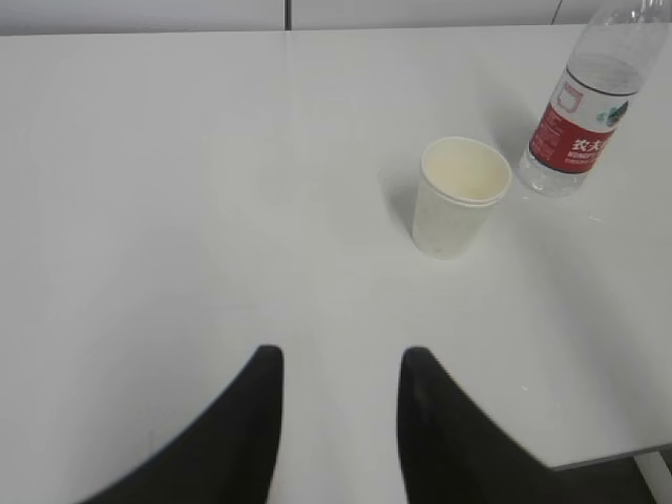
pixel (646, 398)/pixel (48, 53) farther from lens: pixel (48, 53)
pixel (182, 130) depth value: 53.5cm
shallower of pixel (527, 139) and pixel (226, 36): pixel (527, 139)
nearer to lens (pixel (231, 89) / pixel (131, 403)): pixel (131, 403)
3D dist pixel (182, 130) to pixel (48, 53): 21.4cm
